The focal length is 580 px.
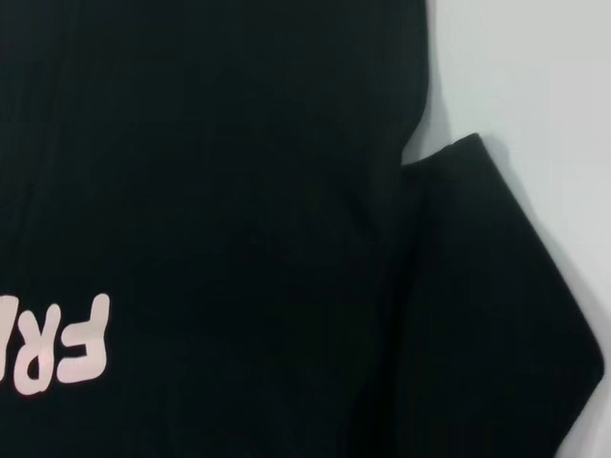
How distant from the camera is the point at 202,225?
0.317 meters

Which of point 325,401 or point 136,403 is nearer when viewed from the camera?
point 325,401

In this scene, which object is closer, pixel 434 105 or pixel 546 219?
pixel 546 219

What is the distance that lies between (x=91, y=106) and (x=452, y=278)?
28.8 cm

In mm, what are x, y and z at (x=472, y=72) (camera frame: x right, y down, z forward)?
(77, -75, 278)

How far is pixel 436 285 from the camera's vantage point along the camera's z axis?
0.244 m

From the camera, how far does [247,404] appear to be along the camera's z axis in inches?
10.37

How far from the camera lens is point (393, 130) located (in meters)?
0.284

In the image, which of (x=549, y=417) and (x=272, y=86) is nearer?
(x=549, y=417)

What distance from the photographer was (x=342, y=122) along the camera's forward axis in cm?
30.1

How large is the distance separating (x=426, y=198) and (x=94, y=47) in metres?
0.299

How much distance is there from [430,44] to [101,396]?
0.814 ft

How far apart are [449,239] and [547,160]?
0.052 metres

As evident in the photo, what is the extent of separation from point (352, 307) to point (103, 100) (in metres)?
0.250

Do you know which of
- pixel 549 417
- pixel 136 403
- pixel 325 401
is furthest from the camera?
pixel 136 403

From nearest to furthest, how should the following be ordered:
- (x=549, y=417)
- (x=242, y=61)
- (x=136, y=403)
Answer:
(x=549, y=417) < (x=136, y=403) < (x=242, y=61)

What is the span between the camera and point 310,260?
27.7 cm

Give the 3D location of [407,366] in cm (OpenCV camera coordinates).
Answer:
(3.9, 5.6, 23.7)

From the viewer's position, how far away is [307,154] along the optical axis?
11.93 inches

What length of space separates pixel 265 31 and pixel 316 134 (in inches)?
3.57

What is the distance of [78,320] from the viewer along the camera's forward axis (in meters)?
0.332

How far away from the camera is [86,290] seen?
338mm

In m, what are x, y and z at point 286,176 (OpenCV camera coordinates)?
(-0.013, -0.028, 0.303)
